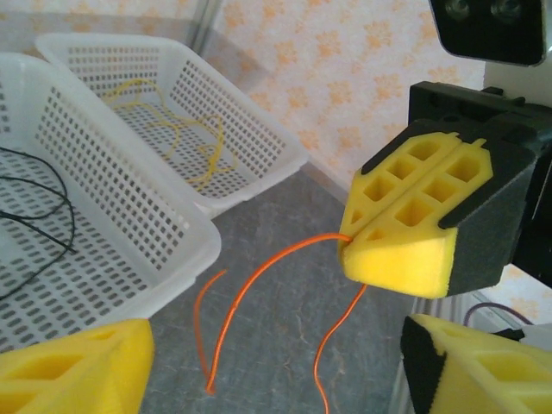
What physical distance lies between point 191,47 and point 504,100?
29.79 inches

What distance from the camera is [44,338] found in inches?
11.98

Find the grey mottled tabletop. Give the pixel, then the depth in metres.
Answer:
[276,198], 0.616 metres

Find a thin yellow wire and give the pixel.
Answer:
(218, 145)

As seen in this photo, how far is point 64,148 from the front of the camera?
416 millimetres

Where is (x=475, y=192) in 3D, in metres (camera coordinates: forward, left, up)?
(0.112, -0.068, 0.005)

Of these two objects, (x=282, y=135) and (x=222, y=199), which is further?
(x=282, y=135)

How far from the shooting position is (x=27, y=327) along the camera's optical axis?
0.997 ft

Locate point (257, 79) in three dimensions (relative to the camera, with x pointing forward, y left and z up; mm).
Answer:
(760, 32, 288)

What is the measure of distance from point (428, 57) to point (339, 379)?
54.6cm

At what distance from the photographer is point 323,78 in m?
0.69

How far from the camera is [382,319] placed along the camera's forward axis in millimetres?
535

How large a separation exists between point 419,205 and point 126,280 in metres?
0.34

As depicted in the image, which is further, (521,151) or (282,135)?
(282,135)

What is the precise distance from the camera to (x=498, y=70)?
0.489 feet

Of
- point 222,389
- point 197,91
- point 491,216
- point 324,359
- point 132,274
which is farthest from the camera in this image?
point 197,91

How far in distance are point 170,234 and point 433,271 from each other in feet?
1.00

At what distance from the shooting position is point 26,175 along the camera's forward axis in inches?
15.98

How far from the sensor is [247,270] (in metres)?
0.47
